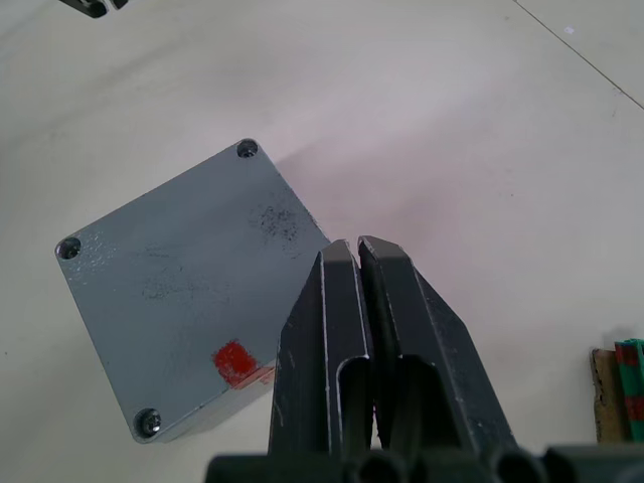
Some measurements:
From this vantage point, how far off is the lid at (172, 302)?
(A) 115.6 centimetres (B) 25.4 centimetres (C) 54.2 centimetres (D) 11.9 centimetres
D
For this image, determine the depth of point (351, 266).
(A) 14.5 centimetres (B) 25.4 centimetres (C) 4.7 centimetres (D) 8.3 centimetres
D
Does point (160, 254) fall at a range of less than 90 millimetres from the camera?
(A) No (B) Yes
A
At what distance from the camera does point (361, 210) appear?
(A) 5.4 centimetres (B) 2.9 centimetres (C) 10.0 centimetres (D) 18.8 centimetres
D
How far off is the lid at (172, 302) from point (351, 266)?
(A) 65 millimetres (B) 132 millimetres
A
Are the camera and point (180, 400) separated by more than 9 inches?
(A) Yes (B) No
B
